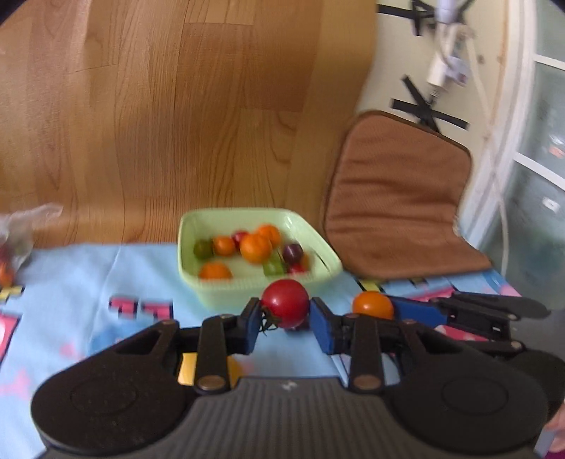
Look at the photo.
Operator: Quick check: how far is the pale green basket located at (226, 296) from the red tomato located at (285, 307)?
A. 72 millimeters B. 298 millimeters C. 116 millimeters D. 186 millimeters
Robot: C
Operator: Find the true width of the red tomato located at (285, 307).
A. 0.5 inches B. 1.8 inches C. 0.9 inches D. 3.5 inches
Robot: C
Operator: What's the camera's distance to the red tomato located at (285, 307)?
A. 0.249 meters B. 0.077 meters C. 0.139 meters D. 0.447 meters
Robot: C
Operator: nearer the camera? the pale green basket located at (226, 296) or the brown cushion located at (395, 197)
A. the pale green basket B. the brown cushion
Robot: A
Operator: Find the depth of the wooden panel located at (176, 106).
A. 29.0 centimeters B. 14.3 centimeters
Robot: A
